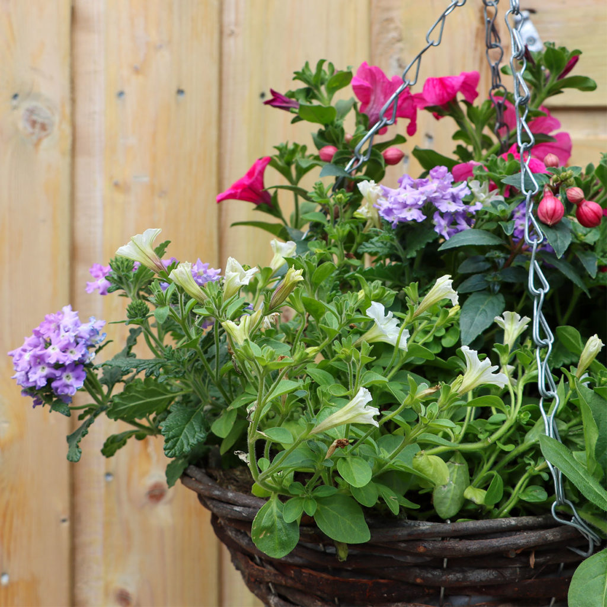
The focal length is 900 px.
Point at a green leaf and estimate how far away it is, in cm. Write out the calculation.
Pixel: (472, 239)
Edges: (440, 245), (503, 240)
Apparent size = sqrt((503 - 440)**2 + (245 - 240)**2) = 63 px
True size ~ 3.7 cm
Depth = focal length * true size / apparent size = 900 * 3.7 / 63 = 52.9 cm
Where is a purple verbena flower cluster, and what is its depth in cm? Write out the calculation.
Pixel: (428, 195)
Edges: (379, 198), (481, 207)
Apparent size = sqrt((481 - 379)**2 + (207 - 198)**2) = 102 px
True size ~ 6.2 cm
Depth = focal length * true size / apparent size = 900 * 6.2 / 102 = 54.7 cm
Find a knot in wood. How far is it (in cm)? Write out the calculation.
Pixel: (37, 121)
Edges: (32, 101), (40, 140)
Apparent size = sqrt((40 - 32)**2 + (140 - 101)**2) = 40 px
True size ~ 3.1 cm
Depth = focal length * true size / apparent size = 900 * 3.1 / 40 = 69.8 cm
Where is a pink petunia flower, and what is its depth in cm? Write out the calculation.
Pixel: (380, 94)
Edges: (356, 72), (416, 127)
Apparent size = sqrt((416 - 356)**2 + (127 - 72)**2) = 81 px
True size ~ 5.6 cm
Depth = focal length * true size / apparent size = 900 * 5.6 / 81 = 62.2 cm
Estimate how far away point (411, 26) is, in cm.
76.9
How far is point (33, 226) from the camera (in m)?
0.713
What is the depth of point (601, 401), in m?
0.451
